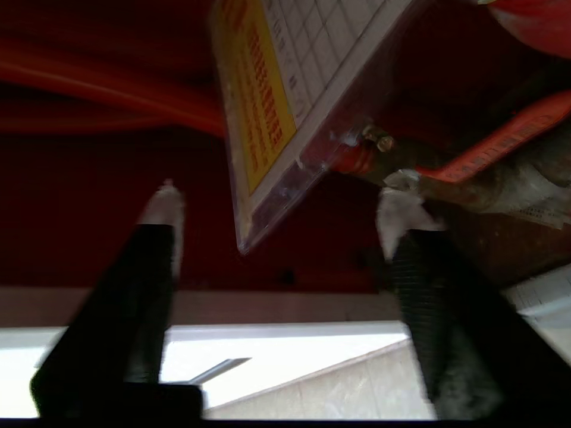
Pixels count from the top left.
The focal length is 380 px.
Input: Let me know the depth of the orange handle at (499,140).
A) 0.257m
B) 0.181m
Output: B)
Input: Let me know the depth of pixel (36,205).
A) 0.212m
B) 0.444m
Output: A)
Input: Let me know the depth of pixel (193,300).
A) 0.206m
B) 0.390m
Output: A)
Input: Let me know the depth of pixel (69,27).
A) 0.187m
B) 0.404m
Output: A)
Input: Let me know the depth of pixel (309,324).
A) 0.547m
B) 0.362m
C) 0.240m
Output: C)
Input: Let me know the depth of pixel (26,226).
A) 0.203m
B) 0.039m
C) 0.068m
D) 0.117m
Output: A)
